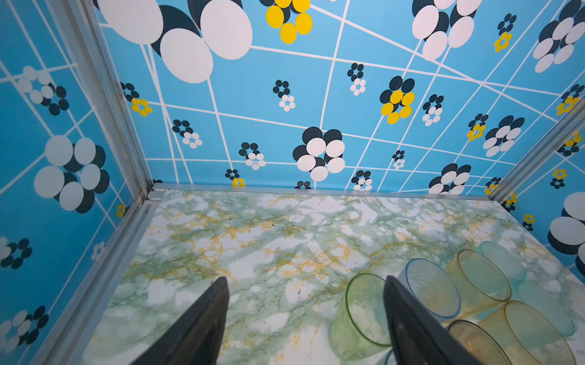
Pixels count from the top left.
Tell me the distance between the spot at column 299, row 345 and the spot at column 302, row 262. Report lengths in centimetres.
approx. 13.6 centimetres
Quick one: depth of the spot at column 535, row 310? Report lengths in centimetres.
approx. 31.3 centimetres
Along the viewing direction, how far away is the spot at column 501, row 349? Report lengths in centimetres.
approx. 26.3 centimetres
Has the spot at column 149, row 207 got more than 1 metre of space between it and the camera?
nope
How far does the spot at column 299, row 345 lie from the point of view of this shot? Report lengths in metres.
approx. 0.342 metres
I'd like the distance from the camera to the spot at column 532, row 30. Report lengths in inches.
approx. 18.0 inches
